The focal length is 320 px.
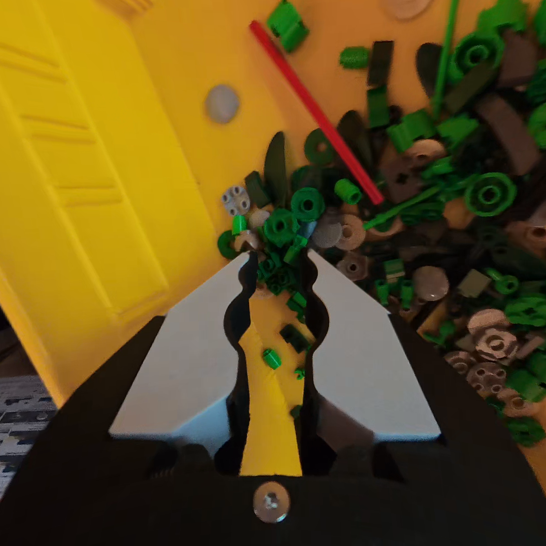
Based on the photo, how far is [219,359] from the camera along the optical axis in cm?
8.0

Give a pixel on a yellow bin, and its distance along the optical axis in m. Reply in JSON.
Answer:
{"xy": [76, 133], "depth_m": 0.120}

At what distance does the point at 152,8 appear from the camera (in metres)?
0.15

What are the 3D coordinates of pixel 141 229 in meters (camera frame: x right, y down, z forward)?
(-0.055, -0.018, 0.133)

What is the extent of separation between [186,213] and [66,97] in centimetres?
6.2

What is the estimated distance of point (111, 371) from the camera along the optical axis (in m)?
0.08

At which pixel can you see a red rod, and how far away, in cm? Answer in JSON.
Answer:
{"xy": [312, 109], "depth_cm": 13.8}

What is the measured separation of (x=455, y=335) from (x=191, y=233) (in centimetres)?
13.6

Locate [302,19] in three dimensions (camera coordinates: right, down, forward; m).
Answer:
(0.012, -0.106, 0.136)

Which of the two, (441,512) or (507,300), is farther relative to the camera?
(507,300)

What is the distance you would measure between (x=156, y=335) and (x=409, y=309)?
110 millimetres

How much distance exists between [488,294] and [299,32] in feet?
0.44

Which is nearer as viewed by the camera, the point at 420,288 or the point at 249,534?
the point at 249,534

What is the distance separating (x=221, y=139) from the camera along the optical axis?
0.527ft

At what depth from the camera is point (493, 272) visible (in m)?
0.12

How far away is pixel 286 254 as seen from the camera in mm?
149

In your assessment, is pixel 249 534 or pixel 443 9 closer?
pixel 249 534

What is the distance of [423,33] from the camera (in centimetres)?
12.4

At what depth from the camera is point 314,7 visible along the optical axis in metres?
0.13
